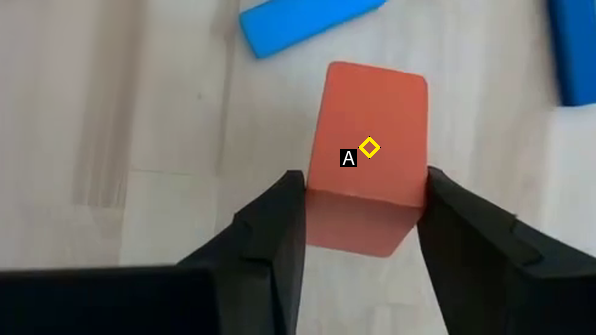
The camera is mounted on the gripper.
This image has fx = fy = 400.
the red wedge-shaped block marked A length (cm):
5.8
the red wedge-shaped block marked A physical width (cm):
2.9
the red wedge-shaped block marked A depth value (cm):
9.7
